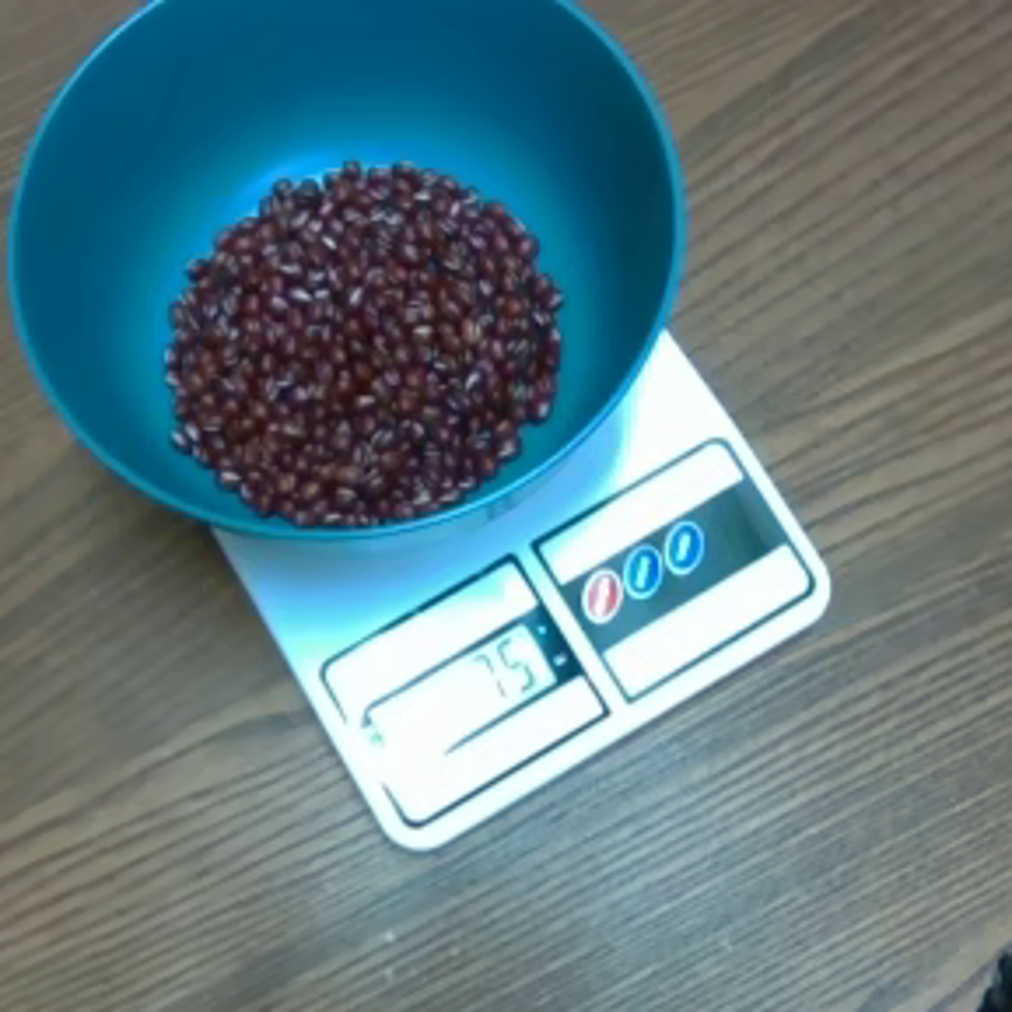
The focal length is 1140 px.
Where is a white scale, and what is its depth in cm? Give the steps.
Location: (491, 635)
Edges: (310, 702), (747, 452)
Apparent size = √((747 - 310)² + (702 - 452)²) = 503 px
True size ≈ 15.1 cm
Depth = focal length × true size / apparent size = 1140 × 15.1 / 503 = 34.2 cm
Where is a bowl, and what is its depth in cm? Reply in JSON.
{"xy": [236, 92], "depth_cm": 32.8}
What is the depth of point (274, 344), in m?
0.325
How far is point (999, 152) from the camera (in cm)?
38.7
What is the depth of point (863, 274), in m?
0.379
